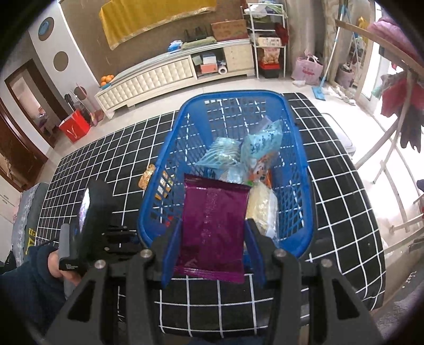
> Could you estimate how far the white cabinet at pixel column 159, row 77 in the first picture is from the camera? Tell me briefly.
Roughly 1.319 m.
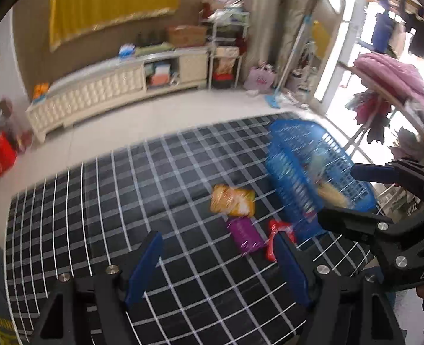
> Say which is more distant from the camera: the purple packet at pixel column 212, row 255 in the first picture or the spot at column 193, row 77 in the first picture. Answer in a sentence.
The spot at column 193, row 77 in the first picture is further.
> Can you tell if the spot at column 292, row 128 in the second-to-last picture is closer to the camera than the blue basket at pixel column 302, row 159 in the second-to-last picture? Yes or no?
no
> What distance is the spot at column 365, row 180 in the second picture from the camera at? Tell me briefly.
Roughly 0.142 m.
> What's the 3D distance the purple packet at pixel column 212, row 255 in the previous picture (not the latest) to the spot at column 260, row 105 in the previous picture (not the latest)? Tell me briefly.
Roughly 0.253 m.
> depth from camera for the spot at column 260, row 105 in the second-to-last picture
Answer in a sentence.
Its depth is about 0.259 m.
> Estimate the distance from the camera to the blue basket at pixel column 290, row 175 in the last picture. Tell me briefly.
Looks like 0.330 m.
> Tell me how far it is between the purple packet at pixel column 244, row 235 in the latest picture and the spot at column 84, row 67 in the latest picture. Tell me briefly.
Around 1.917 m.
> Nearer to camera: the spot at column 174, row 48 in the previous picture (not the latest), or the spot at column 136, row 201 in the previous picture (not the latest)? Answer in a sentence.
I'd say the spot at column 136, row 201 in the previous picture (not the latest).
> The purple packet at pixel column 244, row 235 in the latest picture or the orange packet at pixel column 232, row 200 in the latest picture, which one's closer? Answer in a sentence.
The purple packet is closer.
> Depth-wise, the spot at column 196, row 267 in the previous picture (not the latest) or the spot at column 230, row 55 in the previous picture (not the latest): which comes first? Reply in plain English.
Going with the spot at column 196, row 267 in the previous picture (not the latest).
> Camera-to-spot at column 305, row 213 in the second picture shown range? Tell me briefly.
About 0.294 m from the camera.
